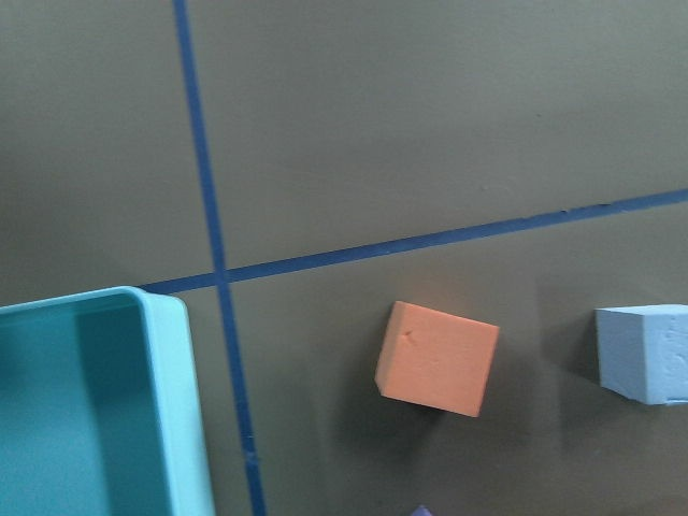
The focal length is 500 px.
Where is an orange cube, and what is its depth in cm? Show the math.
Location: (435, 357)
Endpoints: (424, 404), (446, 314)
Span in pixels = sqrt((446 - 424)^2 + (404 - 314)^2) = 93 px
Actual span: about 5.9 cm
Depth = focal length * actual span / span in pixels = 500 * 5.9 / 93 = 31.7 cm
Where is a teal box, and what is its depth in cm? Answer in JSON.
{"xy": [101, 427], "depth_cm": 36.3}
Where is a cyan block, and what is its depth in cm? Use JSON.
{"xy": [641, 339], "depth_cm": 32.8}
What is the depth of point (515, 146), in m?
0.384
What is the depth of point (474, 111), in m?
0.384
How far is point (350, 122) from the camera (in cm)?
37.9
